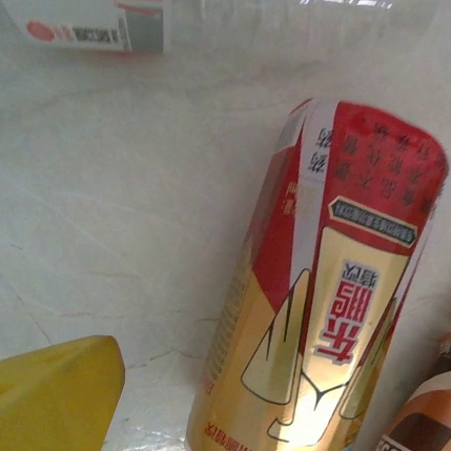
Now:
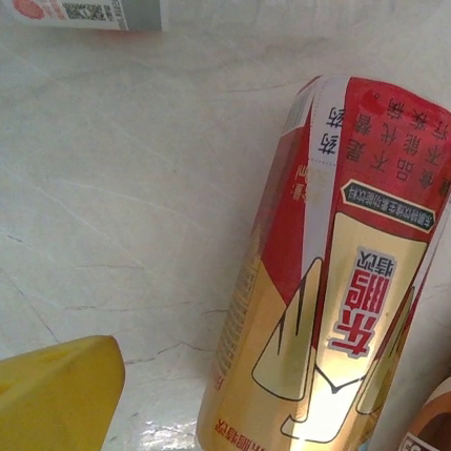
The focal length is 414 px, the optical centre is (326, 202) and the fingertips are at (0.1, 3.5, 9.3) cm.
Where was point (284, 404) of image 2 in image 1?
[271, 408]
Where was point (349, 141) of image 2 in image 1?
[337, 160]
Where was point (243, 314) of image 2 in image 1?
[234, 322]
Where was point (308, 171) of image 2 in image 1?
[298, 188]
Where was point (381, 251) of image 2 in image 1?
[365, 264]
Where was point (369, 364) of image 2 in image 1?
[352, 370]
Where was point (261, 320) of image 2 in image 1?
[251, 327]
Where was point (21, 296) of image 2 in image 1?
[19, 303]
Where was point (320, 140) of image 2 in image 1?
[309, 159]
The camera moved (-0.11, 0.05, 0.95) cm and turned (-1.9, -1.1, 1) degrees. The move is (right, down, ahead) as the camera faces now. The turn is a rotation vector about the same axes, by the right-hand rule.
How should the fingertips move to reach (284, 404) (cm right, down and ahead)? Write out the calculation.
In image 1: (271, 408)
Lens distortion: small
Corrected for the turn = (271, 408) rotated by (1.9, 1.1, -1) degrees = (283, 392)
Parallax in y = 392 - 404 = -12 px
Pixels from centre = 392 - 202 = 190 px
Depth = (focal length * move down - pixels from centre * move ahead) / parallax = (414 * 0.05 - 190 * 0.95) / (-12) = (20.7 - 180.5) / (-12) = -159.8 / (-12) = 13.3 cm
Right of the camera = (x - centre x) * depth / focal length = (284 - 326) * 13.3 / 414 = -1.3 cm
Down from the camera = (y - centre y) * depth / focal length = (404 - 202) * 13.3 / 414 = 6.5 cm
Offset = (right, down, depth) - fingertips = (-1.3, 6.5, 13.3) - (0.1, 3.5, 9.3) = (-1.4, 3.0, 4.0) cm
Between the fingers? no
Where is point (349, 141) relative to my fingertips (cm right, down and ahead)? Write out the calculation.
In image 1: (337, 160)
Lens distortion: small
Corrected for the turn = (337, 160) rotated by (1.9, 1.1, -1) degrees = (344, 146)
Parallax in x = 344 - 349 = -5 px, too small to triangulate
Estimated depth: about 13.1 cm
Right of the camera = (x - centre x) * depth / focal length = (349 - 326) * 13.1 / 414 = 0.7 cm
Down from the camera = (y - centre y) * depth / focal length = (141 - 202) * 13.1 / 414 = -1.9 cm
Offset = (right, down, depth) - fingertips = (0.7, -1.9, 13.1) - (0.1, 3.5, 9.3) = (0.6, -5.4, 3.8) cm
Between the fingers? no
